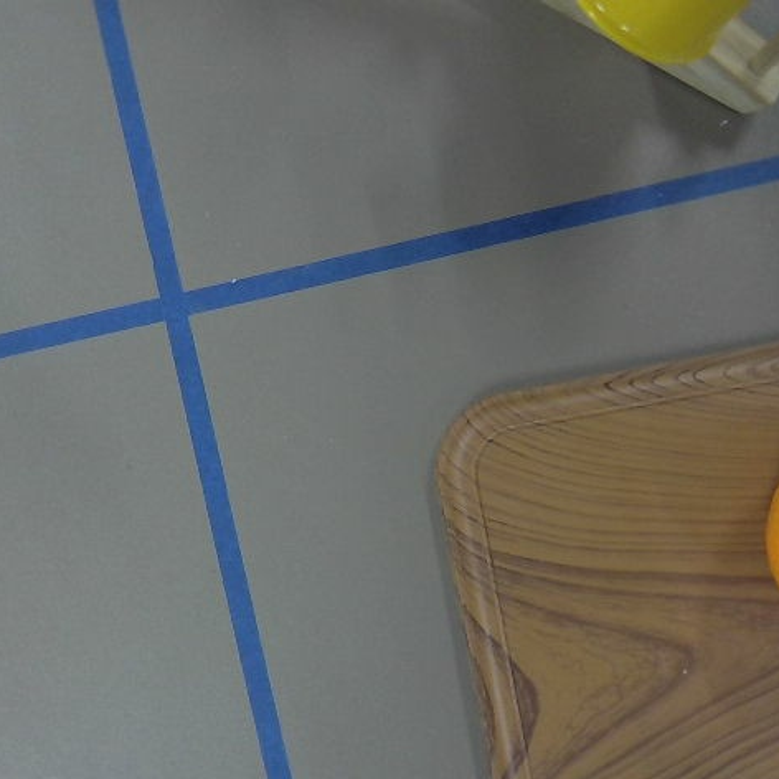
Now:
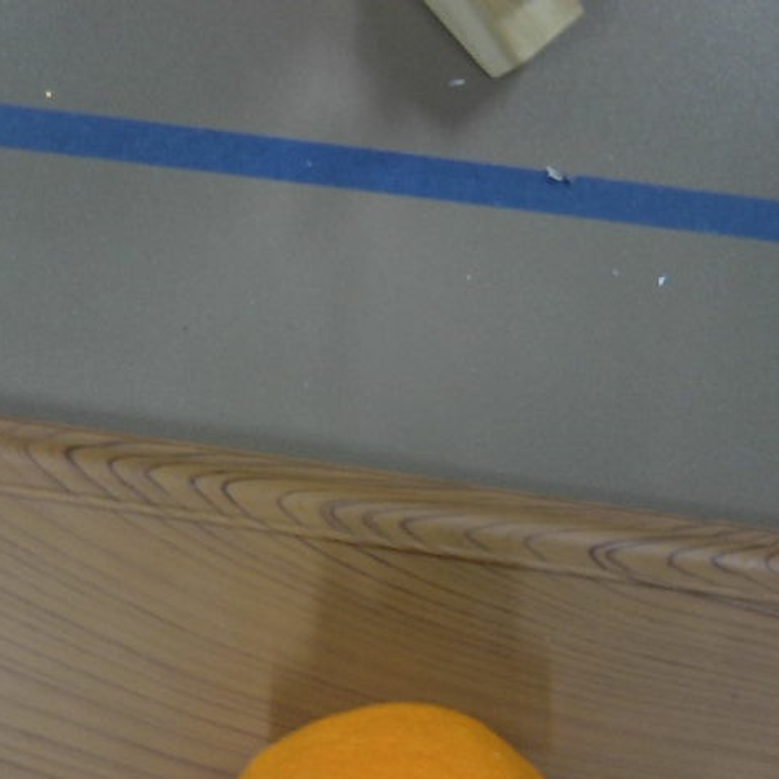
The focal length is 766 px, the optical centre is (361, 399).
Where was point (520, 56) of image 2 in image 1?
[769, 101]
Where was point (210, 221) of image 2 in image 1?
[620, 244]
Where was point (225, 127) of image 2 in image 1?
[610, 192]
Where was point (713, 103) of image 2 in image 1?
out of view
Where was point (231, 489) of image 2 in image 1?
[698, 375]
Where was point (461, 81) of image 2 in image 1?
[726, 121]
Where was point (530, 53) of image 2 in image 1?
[774, 98]
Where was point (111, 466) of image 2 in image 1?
[632, 385]
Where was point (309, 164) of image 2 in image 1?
[661, 195]
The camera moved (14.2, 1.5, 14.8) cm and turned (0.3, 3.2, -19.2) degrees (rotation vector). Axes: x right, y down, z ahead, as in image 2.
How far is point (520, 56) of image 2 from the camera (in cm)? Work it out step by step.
Match in image 1: (769, 101)
Lens distortion: small
Without the rotation = (769, 101) rotated by (-0.3, -3.2, 19.2) degrees = (787, 253)
Disparity in x = 787 - 520 = 267 px
Pixels from centre = 787 - 361 = 426 px
Depth = (focal length * move right - pixels from centre * move ahead) / disparity = (766 * 14.2 - 426 * 14.8) / 267 = (10877.2 - 6304.8) / 267 = 4572.4 / 267 = 17.1 cm
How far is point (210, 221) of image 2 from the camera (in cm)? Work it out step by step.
Match in image 1: (620, 244)
Lens distortion: small
Without the rotation = (620, 244) rotated by (-0.3, -3.2, 19.2) degrees = (609, 336)
Disparity in x = 609 - 210 = 399 px
Pixels from centre = 609 - 361 = 248 px
Depth = (focal length * move right - pixels from centre * move ahead) / disparity = (766 * 14.2 - 248 * 14.8) / 399 = (10877.2 - 3670.4) / 399 = 7206.8 / 399 = 18.1 cm
